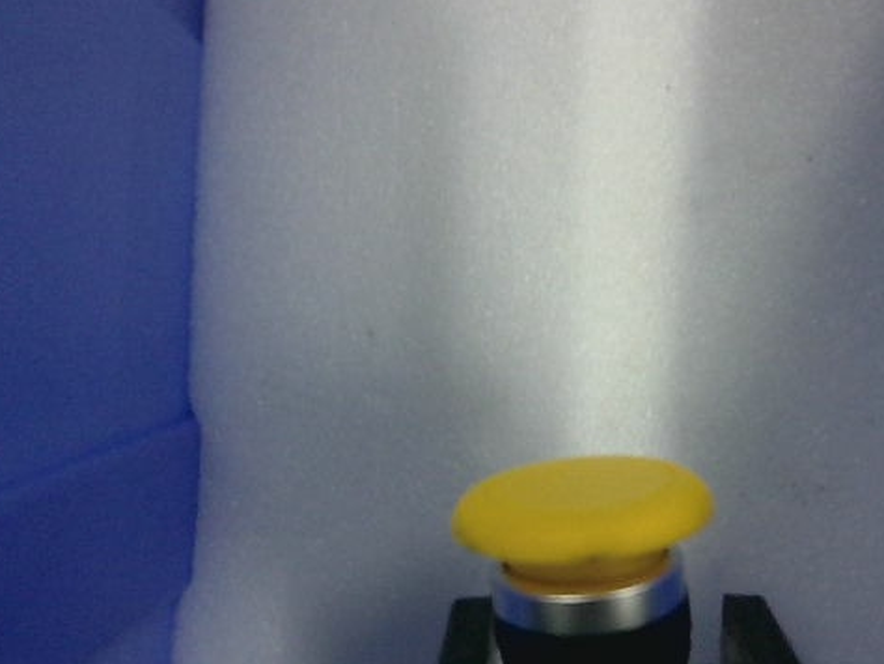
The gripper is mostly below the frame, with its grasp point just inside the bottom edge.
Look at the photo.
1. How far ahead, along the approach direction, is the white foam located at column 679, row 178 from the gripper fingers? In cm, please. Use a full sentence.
Measured along the approach axis, the fingertips are short of the white foam located at column 679, row 178 by 2.7 cm.
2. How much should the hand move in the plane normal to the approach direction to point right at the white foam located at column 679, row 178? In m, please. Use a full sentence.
In the tool frame, pointing the fingers straight at the white foam located at column 679, row 178 calls for a shift of 0.016 m right and 0.088 m up.
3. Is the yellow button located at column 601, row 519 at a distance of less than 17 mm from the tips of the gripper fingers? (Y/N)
N.
